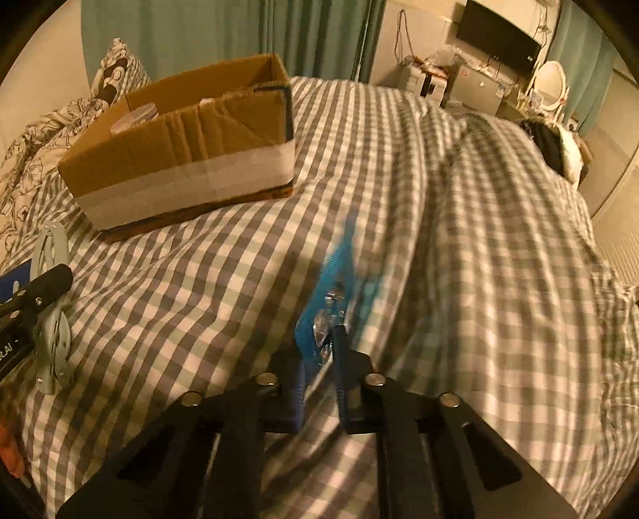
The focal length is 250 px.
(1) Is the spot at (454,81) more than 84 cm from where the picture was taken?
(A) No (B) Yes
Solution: B
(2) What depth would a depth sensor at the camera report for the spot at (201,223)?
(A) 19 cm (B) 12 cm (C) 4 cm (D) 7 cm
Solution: A
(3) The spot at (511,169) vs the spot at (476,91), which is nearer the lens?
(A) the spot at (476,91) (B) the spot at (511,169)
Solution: B
